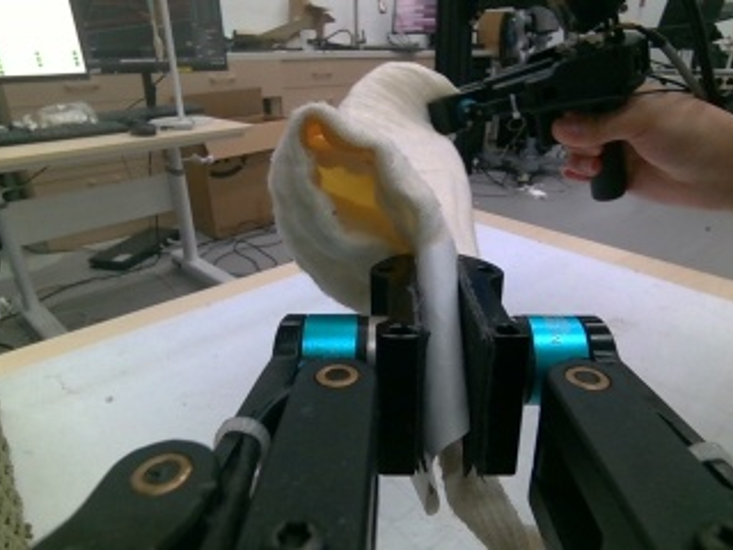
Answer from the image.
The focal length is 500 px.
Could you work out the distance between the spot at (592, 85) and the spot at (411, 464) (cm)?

28.1 cm

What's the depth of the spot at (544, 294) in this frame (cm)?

50.7 cm

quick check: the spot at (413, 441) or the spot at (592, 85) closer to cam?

the spot at (413, 441)

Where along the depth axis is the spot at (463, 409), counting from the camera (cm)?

8.6 cm

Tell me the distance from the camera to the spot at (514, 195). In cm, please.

318.7 cm

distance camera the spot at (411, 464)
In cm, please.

8.2 cm

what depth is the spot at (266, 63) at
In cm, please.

266.7 cm

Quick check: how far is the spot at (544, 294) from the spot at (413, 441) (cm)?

46.1 cm

